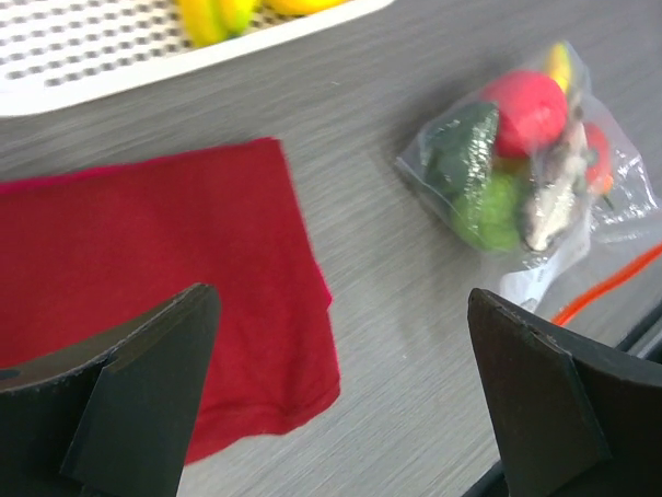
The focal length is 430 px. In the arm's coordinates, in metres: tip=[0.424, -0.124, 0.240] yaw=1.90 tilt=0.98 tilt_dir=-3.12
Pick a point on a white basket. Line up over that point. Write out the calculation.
White basket: at (85, 37)
Where the gripper would land: (240, 274)
Offset right in the image ≈ -0.105 m
Offset up in the image ≈ 0.168 m
Image right, in the arm's axes = (cos(yaw), sin(yaw)) = (cos(1.90), sin(1.90)) = (-0.323, 0.946)
Image up, in the arm's axes = (-sin(yaw), cos(yaw)) = (-0.946, -0.323)
Move = offset right · image right + offset up · image up = -0.105 · (-0.323, 0.946) + 0.168 · (-0.946, -0.323) = (-0.125, -0.154) m
New position = tip + move = (0.424, -0.124) + (-0.125, -0.154) = (0.299, -0.278) m
Length of the move = √((-0.125)² + (-0.154)²) = 0.198 m
Lined up before the move (within 0.02 m)? 0.198 ≥ 0.02, so no
